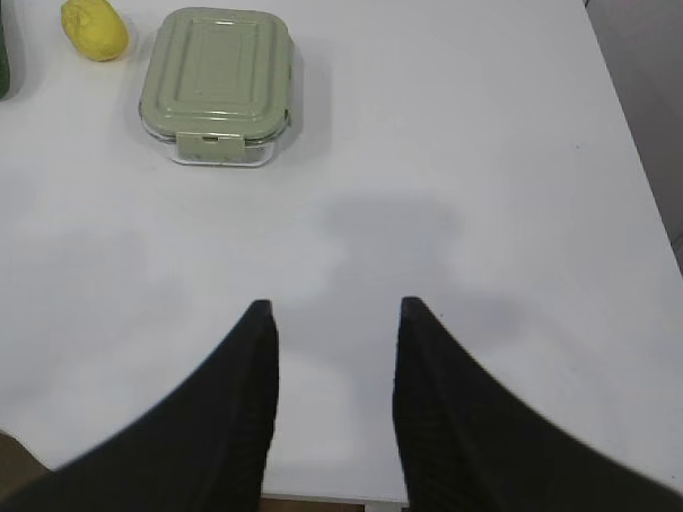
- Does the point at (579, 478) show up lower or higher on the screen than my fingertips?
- In the picture, the point at (579, 478) appears lower than the fingertips.
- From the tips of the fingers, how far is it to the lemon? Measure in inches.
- The fingertips are 17.1 inches from the lemon.
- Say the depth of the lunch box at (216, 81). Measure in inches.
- About 15.9 inches.
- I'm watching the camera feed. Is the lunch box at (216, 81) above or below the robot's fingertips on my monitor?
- In the image, the lunch box at (216, 81) is above the robot's fingertips.
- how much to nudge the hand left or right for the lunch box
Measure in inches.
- Approximately 3.2 inches to the left.
